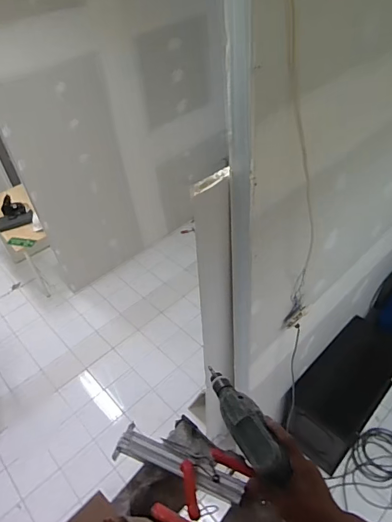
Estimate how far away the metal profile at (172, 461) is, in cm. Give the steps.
Edge pixels: (120, 437), (245, 484)
Physical size ≈ 21.1 cm
Apparent size = √((245 − 120)² + (484 − 437)²) = 134 px
Focal length ≈ 380 px
Depth = focal length × physical size ÷ apparent size = 380 × 21.1 ÷ 134 = 59.8 cm
